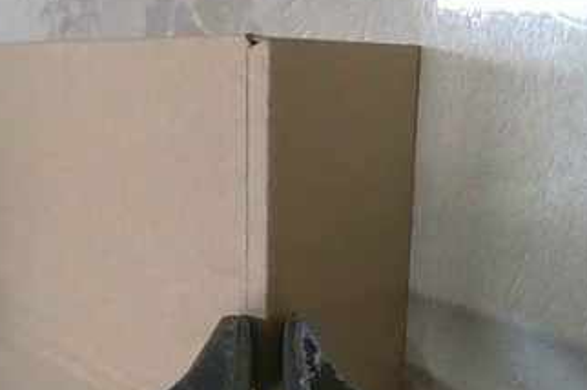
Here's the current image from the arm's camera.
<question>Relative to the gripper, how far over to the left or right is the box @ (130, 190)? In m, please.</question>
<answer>left 0.033 m</answer>
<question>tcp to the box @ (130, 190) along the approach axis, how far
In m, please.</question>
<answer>0.035 m</answer>
